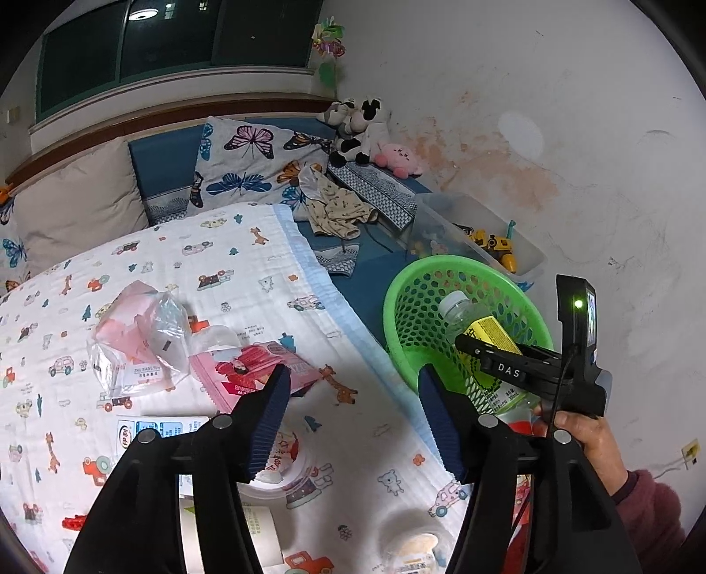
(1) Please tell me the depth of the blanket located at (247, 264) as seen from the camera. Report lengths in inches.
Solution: It's 14.9 in away.
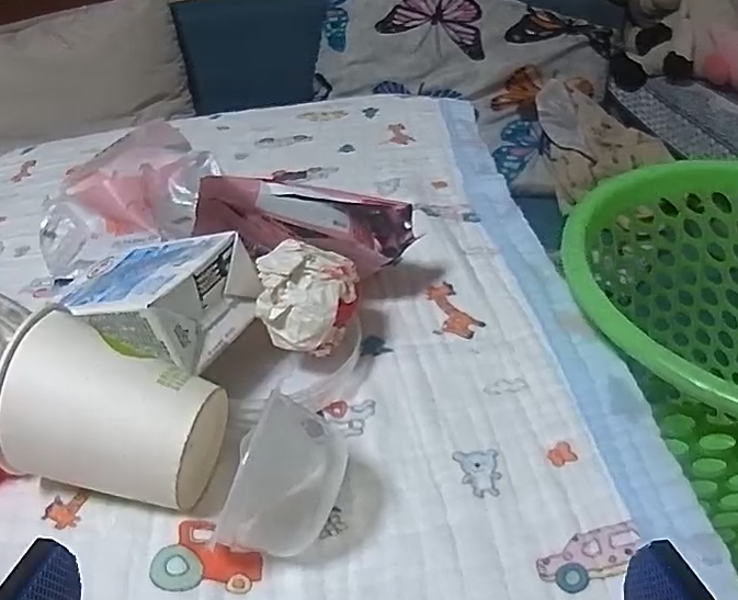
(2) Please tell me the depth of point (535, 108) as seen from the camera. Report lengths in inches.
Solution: It's 47.9 in away.
